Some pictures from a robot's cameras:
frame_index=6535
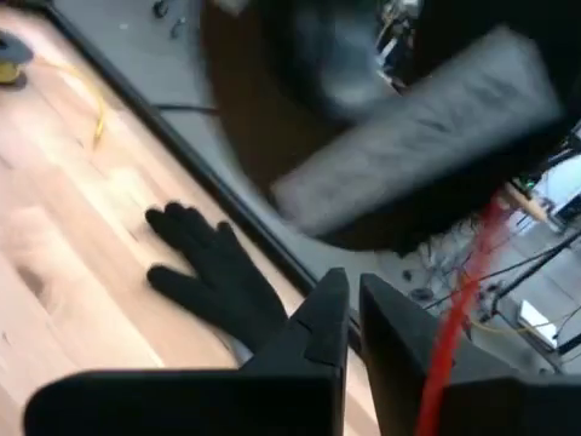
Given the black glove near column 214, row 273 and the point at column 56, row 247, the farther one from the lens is the black glove near column 214, row 273.
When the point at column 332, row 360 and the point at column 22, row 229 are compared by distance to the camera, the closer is the point at column 332, row 360.
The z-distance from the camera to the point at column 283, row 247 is 463 millimetres.
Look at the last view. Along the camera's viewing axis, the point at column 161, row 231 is 392 millimetres out.
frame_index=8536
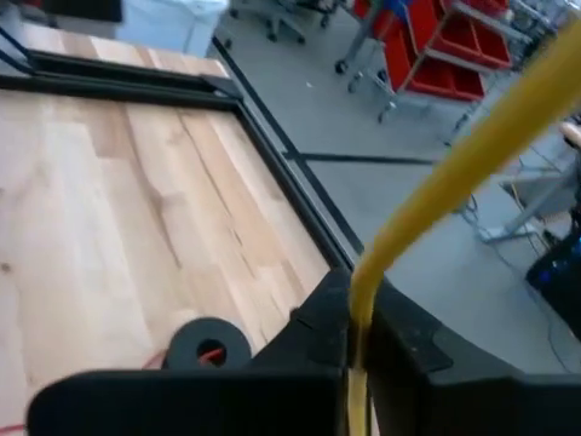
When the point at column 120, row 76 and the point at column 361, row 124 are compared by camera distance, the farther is the point at column 361, row 124.
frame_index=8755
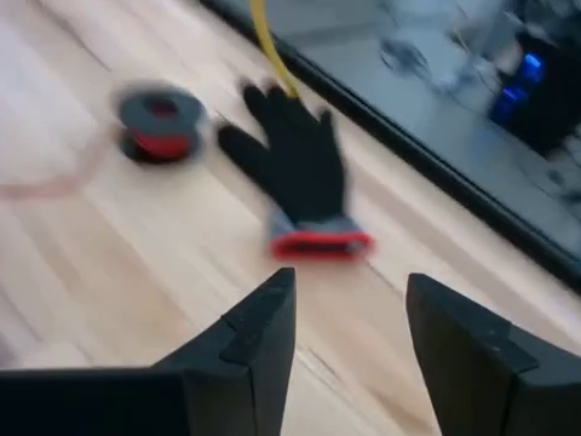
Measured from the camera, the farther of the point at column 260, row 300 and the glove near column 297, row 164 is the glove near column 297, row 164.
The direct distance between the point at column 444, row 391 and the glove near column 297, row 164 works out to 273 millimetres.
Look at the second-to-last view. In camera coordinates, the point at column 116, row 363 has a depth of 320 millimetres.
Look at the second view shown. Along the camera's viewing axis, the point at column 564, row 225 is 2805 millimetres out.
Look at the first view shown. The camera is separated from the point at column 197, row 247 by 391 millimetres.
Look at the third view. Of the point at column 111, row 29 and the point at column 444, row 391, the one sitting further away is the point at column 111, row 29.
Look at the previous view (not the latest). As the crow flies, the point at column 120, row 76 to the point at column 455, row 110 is 3683 millimetres.
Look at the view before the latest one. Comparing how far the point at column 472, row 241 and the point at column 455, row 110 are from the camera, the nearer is the point at column 472, row 241.
